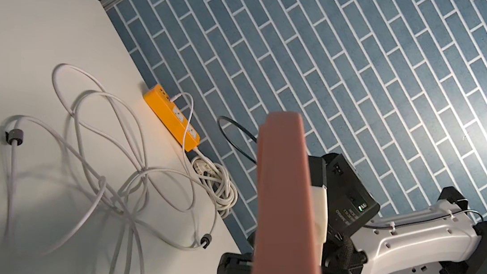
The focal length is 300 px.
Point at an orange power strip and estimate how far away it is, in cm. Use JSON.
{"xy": [166, 110], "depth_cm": 66.4}
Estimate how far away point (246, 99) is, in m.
0.766
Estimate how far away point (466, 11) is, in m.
0.750
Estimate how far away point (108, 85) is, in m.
0.538
